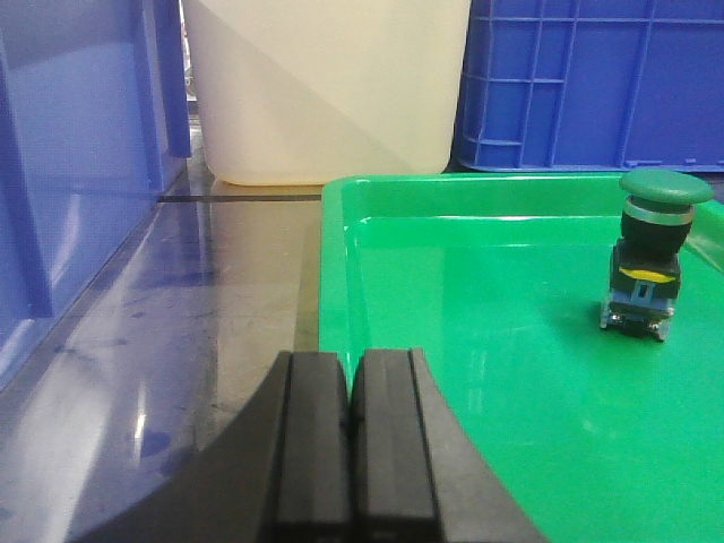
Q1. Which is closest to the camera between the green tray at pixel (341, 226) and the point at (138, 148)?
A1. green tray at pixel (341, 226)

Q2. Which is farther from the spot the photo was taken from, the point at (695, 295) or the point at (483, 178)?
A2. point at (483, 178)

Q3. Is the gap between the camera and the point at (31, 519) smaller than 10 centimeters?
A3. no

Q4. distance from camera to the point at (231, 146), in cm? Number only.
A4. 46.9

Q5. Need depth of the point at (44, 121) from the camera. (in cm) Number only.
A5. 25.9

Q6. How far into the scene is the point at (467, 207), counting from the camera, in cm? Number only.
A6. 41.9

